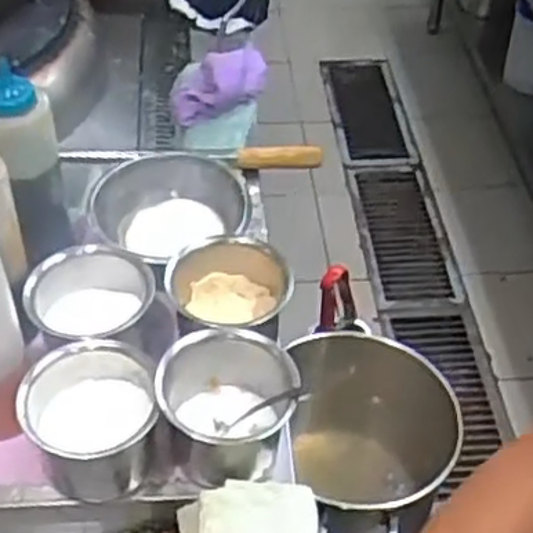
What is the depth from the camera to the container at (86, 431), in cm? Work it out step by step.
Opposite edges: (89, 339), (89, 503)
True span across the line of sight: about 13.7 cm
Apparent span = 503 - 339 = 164 px
Focal length: about 870 px
Distance = focal length * true span / apparent span = 870 * 13.7 / 164 = 72.7 cm
